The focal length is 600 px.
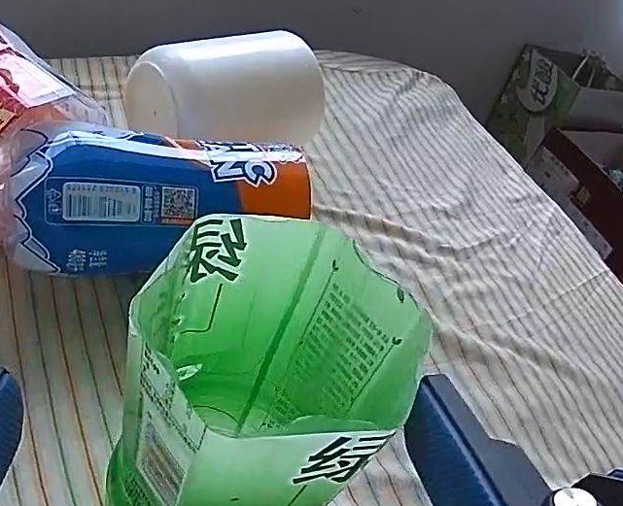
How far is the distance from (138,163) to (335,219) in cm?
14.2

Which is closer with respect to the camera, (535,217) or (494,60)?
(535,217)

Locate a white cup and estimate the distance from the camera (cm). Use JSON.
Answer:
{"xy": [224, 84], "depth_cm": 28.9}

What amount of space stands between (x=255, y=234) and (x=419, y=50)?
0.63m

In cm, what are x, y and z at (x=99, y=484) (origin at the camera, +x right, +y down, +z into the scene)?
(-7.1, 8.2, 18.9)

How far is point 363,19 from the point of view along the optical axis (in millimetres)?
616

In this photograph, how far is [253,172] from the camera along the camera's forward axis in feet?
0.80

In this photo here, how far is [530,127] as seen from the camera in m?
0.81

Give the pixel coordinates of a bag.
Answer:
(593, 143)

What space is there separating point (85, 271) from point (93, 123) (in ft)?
0.21

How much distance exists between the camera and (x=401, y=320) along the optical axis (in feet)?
0.42

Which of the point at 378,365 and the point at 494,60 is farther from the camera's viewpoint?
the point at 494,60

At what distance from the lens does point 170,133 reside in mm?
290

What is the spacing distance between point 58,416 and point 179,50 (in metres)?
0.19

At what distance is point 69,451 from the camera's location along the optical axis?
0.632ft

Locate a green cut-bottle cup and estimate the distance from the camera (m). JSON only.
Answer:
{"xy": [262, 404], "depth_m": 0.159}

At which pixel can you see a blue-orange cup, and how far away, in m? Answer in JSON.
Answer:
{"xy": [147, 201], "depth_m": 0.222}

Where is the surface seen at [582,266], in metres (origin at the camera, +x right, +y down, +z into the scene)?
(0.192, 0.011, 0.392)

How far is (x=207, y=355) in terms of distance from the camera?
14.8cm

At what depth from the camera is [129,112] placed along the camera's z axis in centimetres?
31.4

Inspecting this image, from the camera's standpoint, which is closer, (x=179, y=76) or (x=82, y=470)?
(x=82, y=470)
